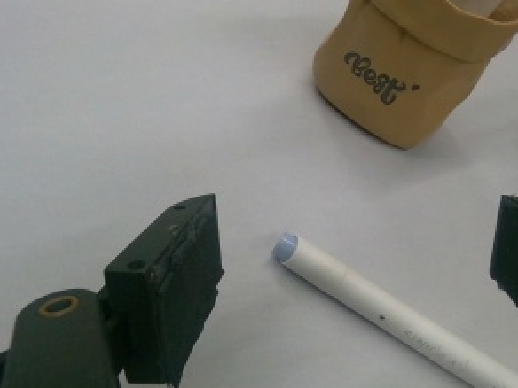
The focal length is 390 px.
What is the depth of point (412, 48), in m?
0.169
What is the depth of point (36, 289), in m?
0.120
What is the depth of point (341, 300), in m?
0.145
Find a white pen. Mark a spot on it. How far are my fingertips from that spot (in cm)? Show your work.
Where the fingertips would meet: at (351, 219), depth ≈ 11.2 cm
White pen: at (421, 339), depth ≈ 14.1 cm
Forward = object depth − fingertip depth = 14.1 − 11.2 = 2.9 cm
Right of the fingertips ≈ 2.8 cm
Down from the fingertips ≈ 4.5 cm
Straight-line distance = √(forward² + right² + down²) = √(2.9² + 2.8² + 4.5²) = 6.0 cm
